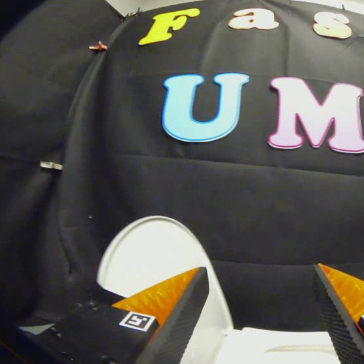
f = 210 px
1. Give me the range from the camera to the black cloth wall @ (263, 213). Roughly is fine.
Around 663 millimetres.
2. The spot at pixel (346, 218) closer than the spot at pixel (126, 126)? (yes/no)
yes
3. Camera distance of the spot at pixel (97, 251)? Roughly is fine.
Depth: 915 millimetres.
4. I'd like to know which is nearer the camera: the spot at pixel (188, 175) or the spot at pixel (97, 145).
The closer one is the spot at pixel (188, 175).
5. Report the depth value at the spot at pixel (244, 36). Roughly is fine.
Its depth is about 721 millimetres.
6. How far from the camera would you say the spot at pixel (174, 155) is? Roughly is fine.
Roughly 779 millimetres.
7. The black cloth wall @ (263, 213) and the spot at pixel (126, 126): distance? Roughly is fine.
It comes to 667 millimetres.
